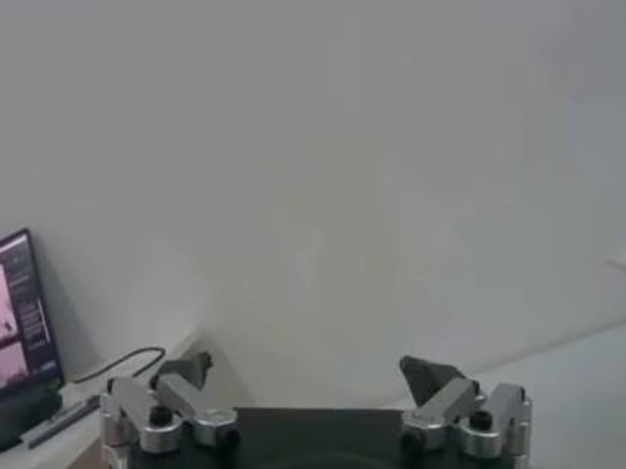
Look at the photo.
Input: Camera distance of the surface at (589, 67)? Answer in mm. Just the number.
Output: 580
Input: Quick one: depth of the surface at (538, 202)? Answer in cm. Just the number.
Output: 60.1
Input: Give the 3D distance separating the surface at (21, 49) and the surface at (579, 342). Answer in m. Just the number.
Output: 0.828
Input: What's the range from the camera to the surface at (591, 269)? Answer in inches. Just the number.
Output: 23.6
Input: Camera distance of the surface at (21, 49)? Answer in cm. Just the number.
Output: 66.5
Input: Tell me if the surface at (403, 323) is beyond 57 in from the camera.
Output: No.
